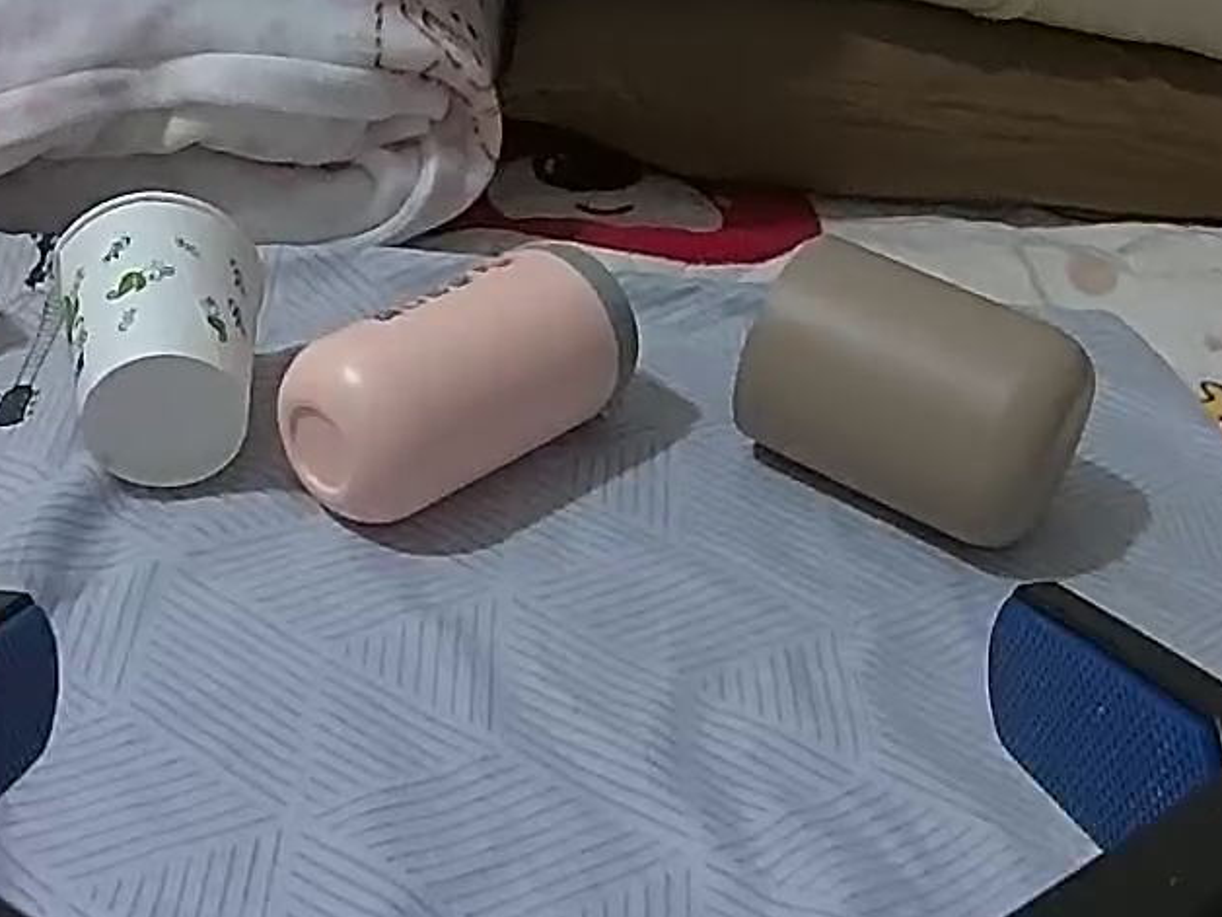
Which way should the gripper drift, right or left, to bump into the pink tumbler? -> Left.
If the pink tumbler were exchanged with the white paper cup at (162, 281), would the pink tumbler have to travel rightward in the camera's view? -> No.
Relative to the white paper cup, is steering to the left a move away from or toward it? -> Toward.
